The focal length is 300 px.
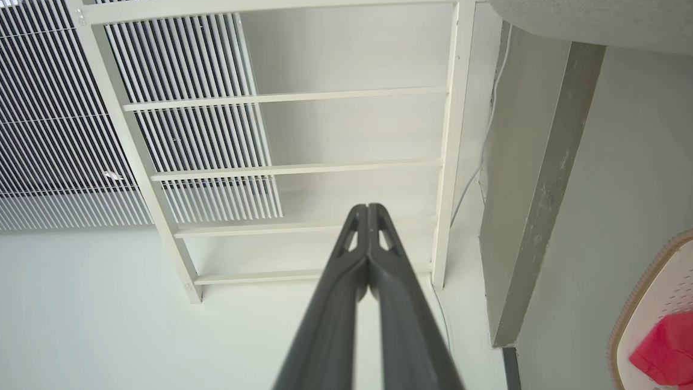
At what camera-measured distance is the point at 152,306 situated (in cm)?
107.3

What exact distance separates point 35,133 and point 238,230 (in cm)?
76.7

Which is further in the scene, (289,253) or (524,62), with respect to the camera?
(289,253)

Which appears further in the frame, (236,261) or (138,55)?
(236,261)

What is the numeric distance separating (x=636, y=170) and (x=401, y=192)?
27.66 inches

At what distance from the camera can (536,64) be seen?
0.637 m

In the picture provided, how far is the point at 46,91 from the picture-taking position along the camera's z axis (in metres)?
0.884

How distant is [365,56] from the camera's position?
905 millimetres

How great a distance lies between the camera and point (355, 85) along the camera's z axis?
0.948 m

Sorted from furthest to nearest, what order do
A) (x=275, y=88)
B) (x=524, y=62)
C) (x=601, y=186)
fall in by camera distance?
1. (x=275, y=88)
2. (x=524, y=62)
3. (x=601, y=186)

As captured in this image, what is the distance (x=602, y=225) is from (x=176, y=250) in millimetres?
1142

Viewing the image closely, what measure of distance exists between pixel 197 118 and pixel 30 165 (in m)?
0.766

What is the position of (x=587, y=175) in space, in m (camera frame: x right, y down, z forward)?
(0.517, -0.042, 0.598)

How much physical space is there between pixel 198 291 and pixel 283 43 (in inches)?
34.96

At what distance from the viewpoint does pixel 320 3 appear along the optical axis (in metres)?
0.630

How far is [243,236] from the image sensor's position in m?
1.108

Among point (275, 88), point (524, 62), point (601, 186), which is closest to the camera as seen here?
point (601, 186)

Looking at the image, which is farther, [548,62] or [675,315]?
[548,62]

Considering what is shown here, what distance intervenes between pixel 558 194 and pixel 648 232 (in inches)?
8.70

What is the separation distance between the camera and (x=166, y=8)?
2.112 ft

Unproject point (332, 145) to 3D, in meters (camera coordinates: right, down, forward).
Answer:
(-0.050, -0.175, 1.052)

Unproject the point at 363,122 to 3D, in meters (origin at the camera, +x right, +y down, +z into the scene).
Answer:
(0.061, -0.249, 1.007)

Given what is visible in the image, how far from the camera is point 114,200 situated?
1127mm
